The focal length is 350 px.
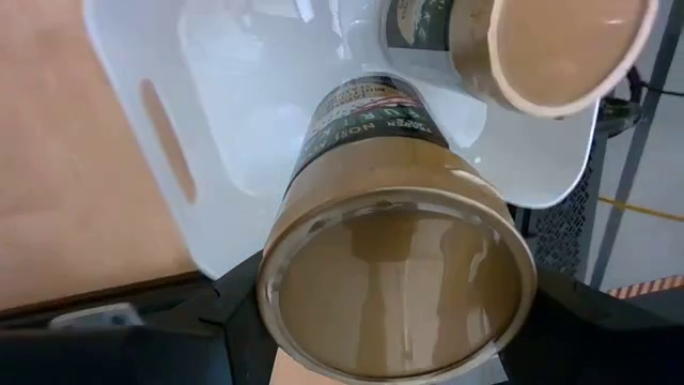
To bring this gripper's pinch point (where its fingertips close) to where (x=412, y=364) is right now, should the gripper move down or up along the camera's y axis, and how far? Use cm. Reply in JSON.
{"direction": "down", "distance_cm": 2.2}

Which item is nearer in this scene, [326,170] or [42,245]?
[326,170]

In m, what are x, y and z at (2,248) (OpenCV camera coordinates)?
(-0.218, 0.035, 0.220)

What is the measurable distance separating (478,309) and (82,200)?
0.785 ft

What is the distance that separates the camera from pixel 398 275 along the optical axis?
2.96 inches

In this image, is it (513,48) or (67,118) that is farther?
(67,118)

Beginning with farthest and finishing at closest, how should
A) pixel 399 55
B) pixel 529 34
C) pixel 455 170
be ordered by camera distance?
pixel 399 55 → pixel 529 34 → pixel 455 170

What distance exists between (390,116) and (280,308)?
5.4 centimetres

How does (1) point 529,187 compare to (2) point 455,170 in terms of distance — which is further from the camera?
(1) point 529,187

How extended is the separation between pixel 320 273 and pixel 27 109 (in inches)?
8.38

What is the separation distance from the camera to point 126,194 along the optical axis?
8.61 inches

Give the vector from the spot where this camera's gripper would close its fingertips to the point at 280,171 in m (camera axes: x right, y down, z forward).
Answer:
(-0.052, -0.033, 0.117)

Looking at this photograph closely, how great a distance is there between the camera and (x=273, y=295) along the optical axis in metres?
0.073

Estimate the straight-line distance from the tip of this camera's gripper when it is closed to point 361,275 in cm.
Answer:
3.5

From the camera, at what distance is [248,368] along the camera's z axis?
0.242 feet

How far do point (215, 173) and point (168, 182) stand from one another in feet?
0.242

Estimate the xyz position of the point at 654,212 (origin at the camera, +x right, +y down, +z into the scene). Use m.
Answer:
(1.226, 0.072, 1.350)

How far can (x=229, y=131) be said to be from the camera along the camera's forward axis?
0.209m

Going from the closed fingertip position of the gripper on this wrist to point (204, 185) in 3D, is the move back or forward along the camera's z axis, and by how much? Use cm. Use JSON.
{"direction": "forward", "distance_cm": 5.3}

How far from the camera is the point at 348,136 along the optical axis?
8.3 cm

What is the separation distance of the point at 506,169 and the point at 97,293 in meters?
0.290

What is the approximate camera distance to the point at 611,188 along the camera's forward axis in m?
1.413

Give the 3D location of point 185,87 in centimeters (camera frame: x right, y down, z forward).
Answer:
(-8.8, -6.0, 19.2)

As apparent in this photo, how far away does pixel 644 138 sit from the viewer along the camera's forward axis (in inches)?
52.27

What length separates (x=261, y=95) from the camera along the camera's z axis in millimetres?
204

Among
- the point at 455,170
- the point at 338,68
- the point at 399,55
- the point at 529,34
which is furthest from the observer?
the point at 338,68

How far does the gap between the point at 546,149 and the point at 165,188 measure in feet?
0.614
